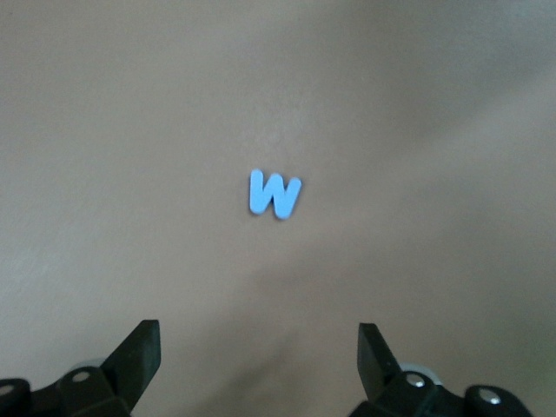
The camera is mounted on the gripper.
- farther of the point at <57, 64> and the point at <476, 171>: point at <476, 171>
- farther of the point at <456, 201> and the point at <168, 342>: point at <456, 201>
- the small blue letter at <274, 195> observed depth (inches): 10
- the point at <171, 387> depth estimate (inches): 9
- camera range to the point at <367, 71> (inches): 11
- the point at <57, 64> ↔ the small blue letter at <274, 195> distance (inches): 7
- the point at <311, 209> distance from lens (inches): 10
